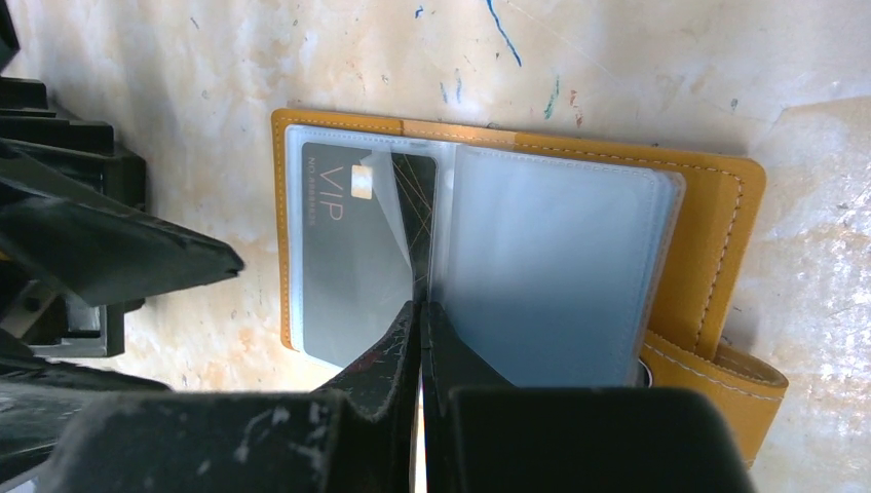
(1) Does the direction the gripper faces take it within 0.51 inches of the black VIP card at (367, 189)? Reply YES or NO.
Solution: NO
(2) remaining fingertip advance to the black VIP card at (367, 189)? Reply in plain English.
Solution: Depth-wise, along the approach, the black VIP card at (367, 189) lies in front of the fingers by 1.3 inches.
